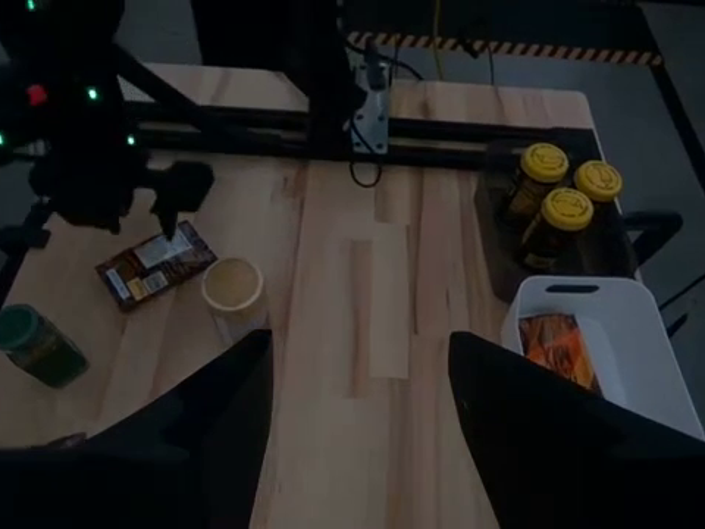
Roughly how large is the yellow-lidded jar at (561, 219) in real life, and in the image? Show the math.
True size ≈ 10.5 cm
Edge pixels: (531, 270), (578, 192)
Apparent size = √((578 − 531)² + (270 − 192)²) = 91 px
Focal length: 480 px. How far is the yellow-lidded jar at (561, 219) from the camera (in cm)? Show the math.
Depth = focal length × true size / apparent size = 480 × 10.5 / 91 = 55.4 cm
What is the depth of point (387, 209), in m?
0.636
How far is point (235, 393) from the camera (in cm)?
7.4
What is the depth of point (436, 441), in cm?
48.6
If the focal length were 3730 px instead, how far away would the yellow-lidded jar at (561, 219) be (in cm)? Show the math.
Depth = focal length × true size / apparent size = 3730 × 10.5 / 91 = 430.4 cm
